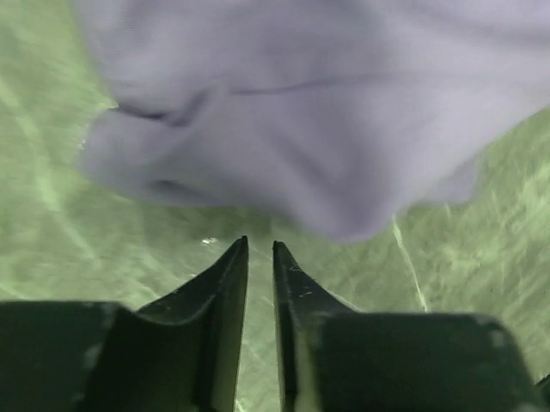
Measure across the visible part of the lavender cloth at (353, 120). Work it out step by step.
Physical size ≈ 19.1 cm
Opposite edges: (94, 120), (521, 120)
Size in pixels = 521 - 94 = 427 px
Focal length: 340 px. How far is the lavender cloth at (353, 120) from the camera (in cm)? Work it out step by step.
Distance = focal length × physical size / size in pixels = 340 × 19.1 / 427 = 15.2 cm
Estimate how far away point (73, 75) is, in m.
0.125
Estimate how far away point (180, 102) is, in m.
0.135
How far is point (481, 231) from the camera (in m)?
0.190
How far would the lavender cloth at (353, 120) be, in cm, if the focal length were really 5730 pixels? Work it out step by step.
Distance = focal length × physical size / size in pixels = 5730 × 19.1 / 427 = 256.3 cm
